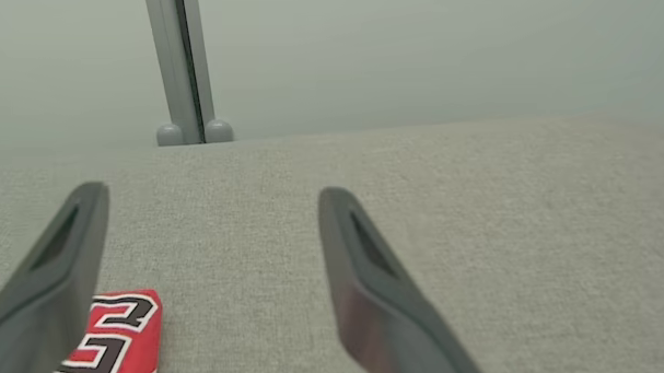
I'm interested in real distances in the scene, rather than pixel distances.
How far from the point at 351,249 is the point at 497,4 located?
64.3 centimetres

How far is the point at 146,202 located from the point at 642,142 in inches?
14.26

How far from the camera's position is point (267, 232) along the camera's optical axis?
0.328 m

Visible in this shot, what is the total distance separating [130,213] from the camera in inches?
13.60

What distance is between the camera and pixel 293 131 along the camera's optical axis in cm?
74.0

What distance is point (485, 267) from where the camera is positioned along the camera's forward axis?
1.008ft

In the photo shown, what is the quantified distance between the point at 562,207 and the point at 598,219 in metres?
0.020

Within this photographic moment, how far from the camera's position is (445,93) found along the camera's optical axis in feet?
2.384

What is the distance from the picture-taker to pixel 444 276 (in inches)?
11.88

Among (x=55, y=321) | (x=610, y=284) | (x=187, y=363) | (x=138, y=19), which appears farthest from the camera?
(x=138, y=19)

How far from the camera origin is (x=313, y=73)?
695 millimetres

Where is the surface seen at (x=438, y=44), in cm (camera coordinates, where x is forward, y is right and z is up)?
(68.6, 12.5, 17.4)

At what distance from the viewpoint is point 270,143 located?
437mm

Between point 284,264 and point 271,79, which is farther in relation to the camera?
point 271,79

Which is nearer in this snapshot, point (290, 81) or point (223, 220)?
point (223, 220)

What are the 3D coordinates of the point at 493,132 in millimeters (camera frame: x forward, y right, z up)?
(447, 122, 42)

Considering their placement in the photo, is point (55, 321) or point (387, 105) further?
point (387, 105)

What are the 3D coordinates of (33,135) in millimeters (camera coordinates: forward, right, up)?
(707, -431, 75)

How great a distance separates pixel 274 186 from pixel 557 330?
0.187 metres

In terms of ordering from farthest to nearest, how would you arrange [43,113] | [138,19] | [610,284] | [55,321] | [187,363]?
[43,113], [138,19], [610,284], [187,363], [55,321]

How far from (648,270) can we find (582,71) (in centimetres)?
47.2

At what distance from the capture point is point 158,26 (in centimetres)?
64.0

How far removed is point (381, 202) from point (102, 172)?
22.0cm
